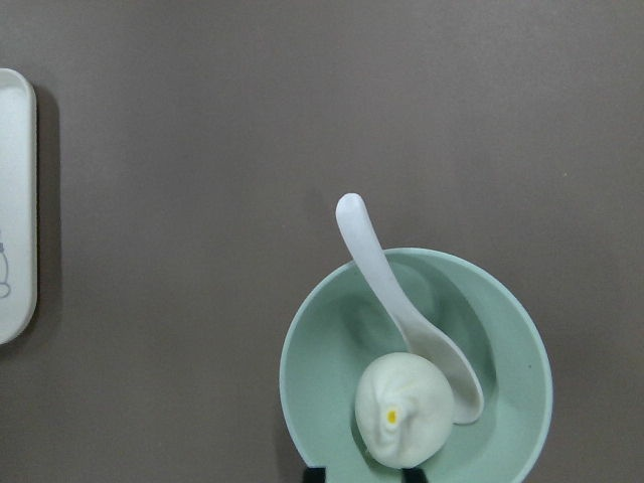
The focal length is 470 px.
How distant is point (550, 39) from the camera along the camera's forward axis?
0.303 meters

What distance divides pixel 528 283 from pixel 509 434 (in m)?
0.092

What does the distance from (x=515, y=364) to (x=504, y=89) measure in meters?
0.176

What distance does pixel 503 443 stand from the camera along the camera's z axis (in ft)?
0.759

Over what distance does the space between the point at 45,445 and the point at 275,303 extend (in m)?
0.194

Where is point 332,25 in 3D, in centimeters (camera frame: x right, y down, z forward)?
(0.7, -15.5, 33.5)

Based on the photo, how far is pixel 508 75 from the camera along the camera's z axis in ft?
0.999

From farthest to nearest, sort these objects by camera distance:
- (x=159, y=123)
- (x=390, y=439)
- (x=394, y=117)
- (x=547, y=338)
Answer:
1. (x=159, y=123)
2. (x=394, y=117)
3. (x=547, y=338)
4. (x=390, y=439)

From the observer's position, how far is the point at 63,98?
37.1 cm

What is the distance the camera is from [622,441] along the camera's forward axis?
0.258m

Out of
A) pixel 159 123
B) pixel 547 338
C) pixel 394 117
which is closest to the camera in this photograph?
pixel 547 338

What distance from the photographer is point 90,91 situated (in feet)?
1.204

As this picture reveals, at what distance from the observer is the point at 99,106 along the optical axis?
36.3cm

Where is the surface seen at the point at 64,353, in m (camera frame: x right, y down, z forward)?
(-0.186, 0.082, 0.335)

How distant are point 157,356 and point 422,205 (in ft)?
0.678

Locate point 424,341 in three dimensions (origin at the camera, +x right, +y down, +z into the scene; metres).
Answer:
(0.058, 0.058, 0.266)

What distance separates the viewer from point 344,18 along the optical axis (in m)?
0.334

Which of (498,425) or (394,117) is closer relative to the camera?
(498,425)

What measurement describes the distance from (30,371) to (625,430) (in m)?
0.390

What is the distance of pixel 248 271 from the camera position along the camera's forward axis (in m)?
0.318

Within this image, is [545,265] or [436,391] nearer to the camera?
[436,391]

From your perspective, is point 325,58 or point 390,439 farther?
point 325,58

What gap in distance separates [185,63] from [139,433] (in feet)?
0.881
